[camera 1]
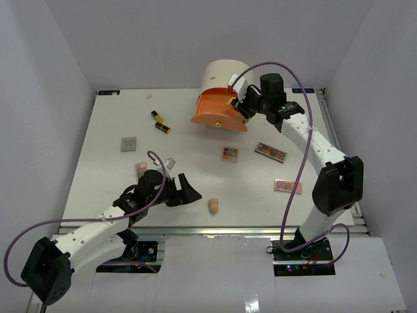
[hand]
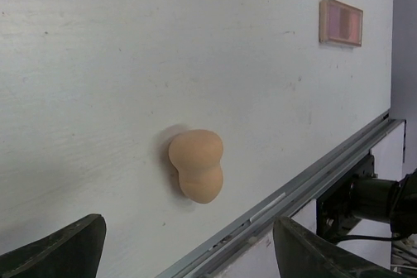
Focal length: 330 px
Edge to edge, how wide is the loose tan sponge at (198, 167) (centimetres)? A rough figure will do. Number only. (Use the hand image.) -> 3
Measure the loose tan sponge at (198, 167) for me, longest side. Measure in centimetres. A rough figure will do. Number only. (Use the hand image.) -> 5
